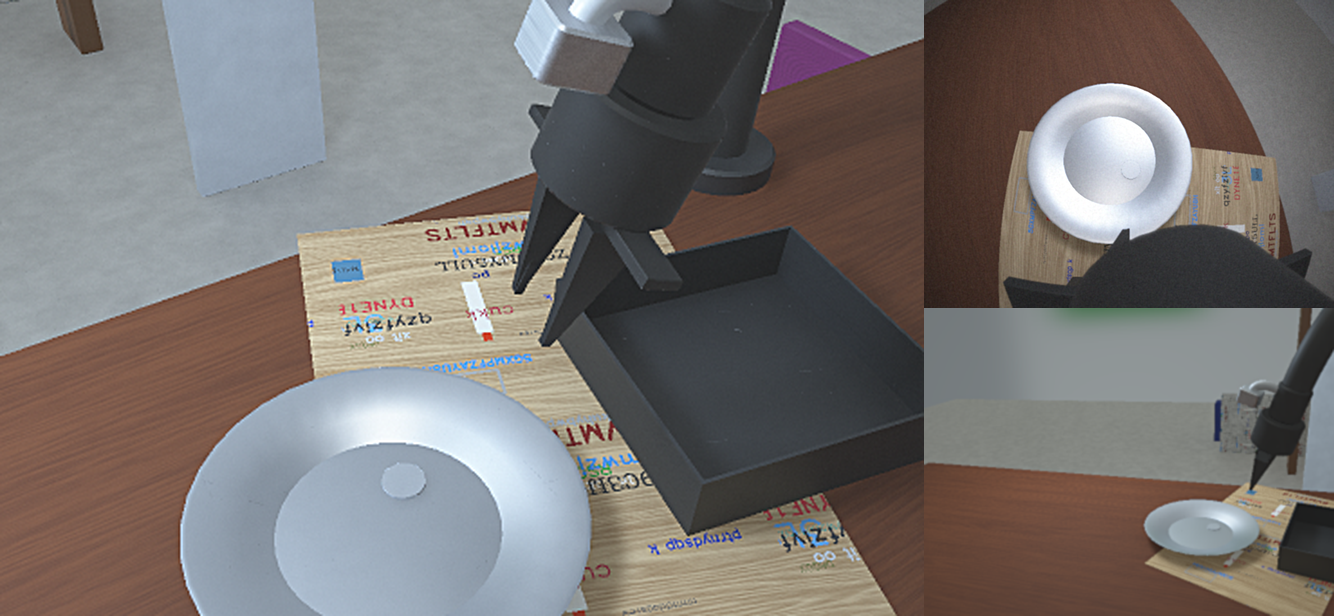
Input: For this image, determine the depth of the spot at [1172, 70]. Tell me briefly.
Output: 31.4 cm, roughly.
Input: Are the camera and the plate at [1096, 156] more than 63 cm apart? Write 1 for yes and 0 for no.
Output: 0
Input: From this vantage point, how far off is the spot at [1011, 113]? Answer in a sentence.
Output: I'd say 26.9 cm.
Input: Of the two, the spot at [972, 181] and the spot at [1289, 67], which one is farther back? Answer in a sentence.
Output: The spot at [1289, 67] is further away.
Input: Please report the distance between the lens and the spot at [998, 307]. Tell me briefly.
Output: Maybe 17.9 cm.
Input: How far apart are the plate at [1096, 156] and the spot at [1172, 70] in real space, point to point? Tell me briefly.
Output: Estimated: 19.3 cm.
